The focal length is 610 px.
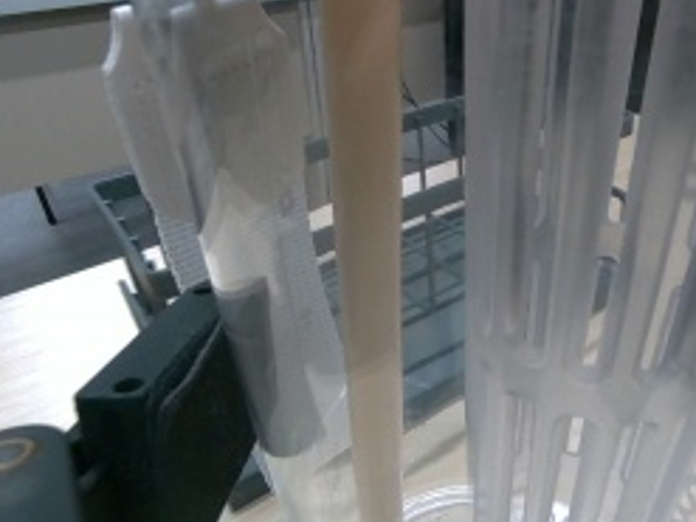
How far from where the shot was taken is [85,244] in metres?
1.925

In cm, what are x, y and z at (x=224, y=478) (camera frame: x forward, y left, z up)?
(8.6, 1.6, -2.9)

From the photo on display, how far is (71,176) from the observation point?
1536 millimetres

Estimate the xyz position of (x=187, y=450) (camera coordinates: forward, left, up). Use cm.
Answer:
(7.7, 1.9, -2.3)

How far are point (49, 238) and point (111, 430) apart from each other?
210.1 centimetres

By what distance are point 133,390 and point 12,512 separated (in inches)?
0.60

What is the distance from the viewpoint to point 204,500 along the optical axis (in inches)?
3.21

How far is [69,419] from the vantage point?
0.300 m

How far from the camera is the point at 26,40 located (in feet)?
4.521

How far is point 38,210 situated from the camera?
2.173 m

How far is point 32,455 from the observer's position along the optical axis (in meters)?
0.066

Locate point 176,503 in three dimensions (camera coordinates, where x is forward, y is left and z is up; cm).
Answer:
(7.4, 1.9, -2.8)

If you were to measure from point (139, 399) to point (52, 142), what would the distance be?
157.9cm

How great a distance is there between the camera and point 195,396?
78mm

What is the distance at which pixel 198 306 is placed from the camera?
9.1 cm
